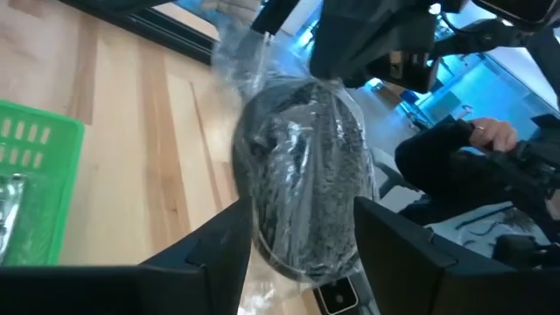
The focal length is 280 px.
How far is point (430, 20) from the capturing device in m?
0.160

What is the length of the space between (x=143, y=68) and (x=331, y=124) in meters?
0.356

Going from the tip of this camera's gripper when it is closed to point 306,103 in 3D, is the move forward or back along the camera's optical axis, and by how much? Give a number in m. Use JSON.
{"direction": "forward", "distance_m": 0.026}

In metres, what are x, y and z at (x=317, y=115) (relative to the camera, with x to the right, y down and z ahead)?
(0.017, -0.021, 0.134)

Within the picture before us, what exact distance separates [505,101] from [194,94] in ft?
13.204

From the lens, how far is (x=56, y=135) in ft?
0.683

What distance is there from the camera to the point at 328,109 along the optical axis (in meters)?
0.136

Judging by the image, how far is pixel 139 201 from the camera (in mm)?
267

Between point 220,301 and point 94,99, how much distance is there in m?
0.323

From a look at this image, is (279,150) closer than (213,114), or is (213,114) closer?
(279,150)

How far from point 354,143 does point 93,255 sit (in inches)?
8.32

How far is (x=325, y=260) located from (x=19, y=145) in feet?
0.763

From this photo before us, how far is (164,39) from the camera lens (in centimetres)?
46.0

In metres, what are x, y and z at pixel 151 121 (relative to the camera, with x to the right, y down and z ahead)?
(-0.157, -0.047, 0.341)

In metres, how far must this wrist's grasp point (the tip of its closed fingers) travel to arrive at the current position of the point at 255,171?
0.029

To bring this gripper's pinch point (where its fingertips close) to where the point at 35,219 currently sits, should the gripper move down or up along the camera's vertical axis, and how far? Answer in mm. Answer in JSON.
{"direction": "down", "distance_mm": 22}

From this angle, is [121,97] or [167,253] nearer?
[167,253]

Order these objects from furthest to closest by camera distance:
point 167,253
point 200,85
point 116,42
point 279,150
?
point 200,85
point 116,42
point 279,150
point 167,253

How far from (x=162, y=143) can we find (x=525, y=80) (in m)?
4.203

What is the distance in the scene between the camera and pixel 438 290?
59 millimetres

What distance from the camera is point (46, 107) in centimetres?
26.6

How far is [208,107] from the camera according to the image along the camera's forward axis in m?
0.437

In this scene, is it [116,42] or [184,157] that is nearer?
[184,157]

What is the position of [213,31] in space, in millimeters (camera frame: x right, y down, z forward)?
(-151, -284, 620)

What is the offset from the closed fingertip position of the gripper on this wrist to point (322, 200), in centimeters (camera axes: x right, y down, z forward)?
(0.8, -0.1, 1.4)

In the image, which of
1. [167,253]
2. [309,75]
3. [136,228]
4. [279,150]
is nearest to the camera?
[167,253]

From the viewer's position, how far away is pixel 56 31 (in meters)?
0.334
